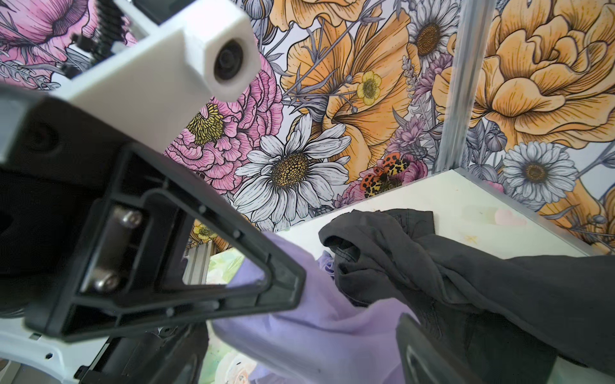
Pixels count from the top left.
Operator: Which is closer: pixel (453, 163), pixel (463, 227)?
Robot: Pixel (463, 227).
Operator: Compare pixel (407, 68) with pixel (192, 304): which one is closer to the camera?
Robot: Pixel (192, 304).
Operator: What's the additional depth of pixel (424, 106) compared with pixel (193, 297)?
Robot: 45.6cm.
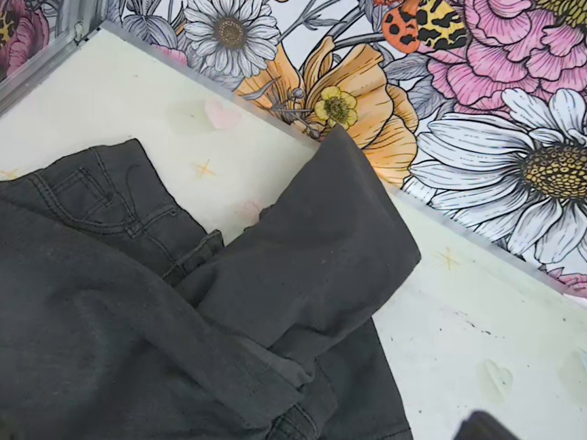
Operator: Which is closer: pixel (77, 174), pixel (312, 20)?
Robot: Pixel (77, 174).
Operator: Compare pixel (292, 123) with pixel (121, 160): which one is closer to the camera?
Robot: Pixel (121, 160).
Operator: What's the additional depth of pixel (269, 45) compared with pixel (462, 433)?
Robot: 47.4cm.
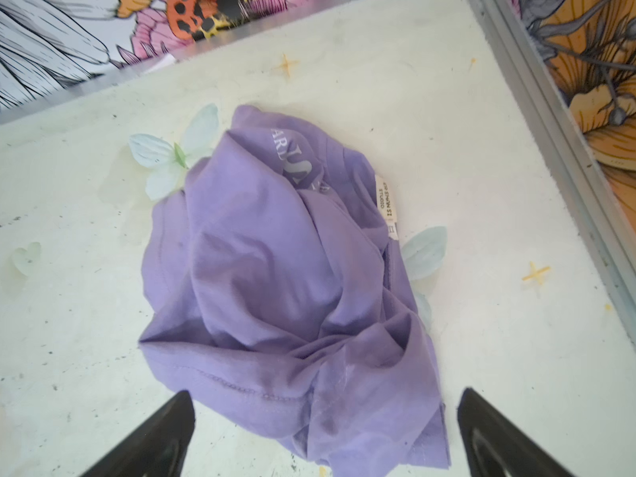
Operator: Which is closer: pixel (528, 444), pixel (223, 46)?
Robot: Pixel (528, 444).
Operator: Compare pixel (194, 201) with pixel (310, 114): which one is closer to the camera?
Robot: Pixel (194, 201).
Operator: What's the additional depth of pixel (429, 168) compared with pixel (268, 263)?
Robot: 5.7cm.
